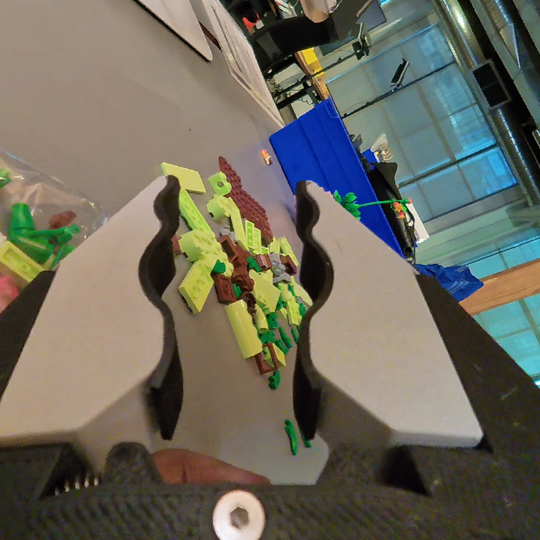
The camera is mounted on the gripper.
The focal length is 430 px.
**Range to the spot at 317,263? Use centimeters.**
10.5 centimeters

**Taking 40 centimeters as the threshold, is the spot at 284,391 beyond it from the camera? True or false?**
False

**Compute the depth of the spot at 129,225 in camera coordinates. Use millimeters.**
104 millimeters

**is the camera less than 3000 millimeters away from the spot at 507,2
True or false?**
False

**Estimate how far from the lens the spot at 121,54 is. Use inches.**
10.0 inches

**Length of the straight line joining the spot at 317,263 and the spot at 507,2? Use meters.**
6.042 meters

